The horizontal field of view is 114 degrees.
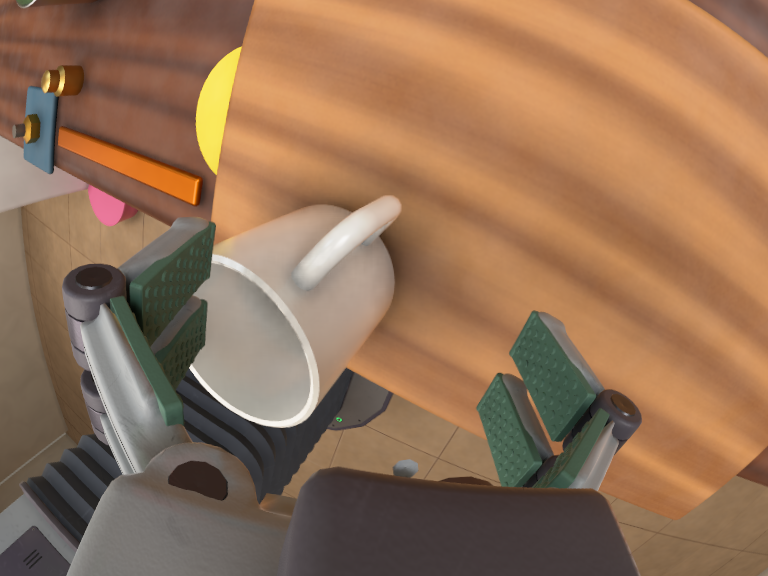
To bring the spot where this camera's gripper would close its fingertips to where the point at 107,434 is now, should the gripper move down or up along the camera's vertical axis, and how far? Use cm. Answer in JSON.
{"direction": "down", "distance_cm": 2.2}

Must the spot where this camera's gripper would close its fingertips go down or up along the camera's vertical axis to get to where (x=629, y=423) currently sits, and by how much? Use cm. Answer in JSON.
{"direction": "down", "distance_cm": 2.2}

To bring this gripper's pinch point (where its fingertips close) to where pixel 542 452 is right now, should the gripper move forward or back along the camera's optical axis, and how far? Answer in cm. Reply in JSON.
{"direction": "back", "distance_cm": 2.2}

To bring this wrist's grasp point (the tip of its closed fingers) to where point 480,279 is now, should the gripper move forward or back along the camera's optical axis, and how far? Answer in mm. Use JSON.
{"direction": "forward", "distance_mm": 71}

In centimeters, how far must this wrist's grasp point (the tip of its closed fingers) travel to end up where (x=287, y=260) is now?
4.4

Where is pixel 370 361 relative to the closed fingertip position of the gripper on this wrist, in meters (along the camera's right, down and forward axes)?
(-0.002, 0.036, 0.125)

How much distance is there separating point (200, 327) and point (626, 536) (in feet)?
7.069

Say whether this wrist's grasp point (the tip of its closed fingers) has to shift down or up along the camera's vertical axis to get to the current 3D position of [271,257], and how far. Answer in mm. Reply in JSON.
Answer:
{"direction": "up", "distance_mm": 27}

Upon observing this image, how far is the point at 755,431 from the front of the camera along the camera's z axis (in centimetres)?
16.6

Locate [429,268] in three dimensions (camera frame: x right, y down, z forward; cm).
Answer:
(2.5, -1.1, 21.5)

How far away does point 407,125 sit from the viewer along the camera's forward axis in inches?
7.33

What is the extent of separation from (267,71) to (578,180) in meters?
0.185

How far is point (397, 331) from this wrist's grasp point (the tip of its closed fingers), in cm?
10.8

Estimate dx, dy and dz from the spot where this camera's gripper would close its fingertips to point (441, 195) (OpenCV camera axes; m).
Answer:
(0.037, -0.063, 0.060)

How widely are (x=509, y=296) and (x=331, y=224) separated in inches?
4.04

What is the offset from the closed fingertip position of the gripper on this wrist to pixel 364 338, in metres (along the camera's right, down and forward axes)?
(-0.002, 0.011, 0.060)

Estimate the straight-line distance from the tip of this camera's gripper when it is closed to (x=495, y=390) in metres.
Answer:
0.058

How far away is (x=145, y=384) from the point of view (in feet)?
0.176

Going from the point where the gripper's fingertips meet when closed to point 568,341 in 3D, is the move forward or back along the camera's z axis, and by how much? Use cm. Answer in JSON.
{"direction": "back", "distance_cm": 1.8}

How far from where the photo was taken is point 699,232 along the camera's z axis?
148mm
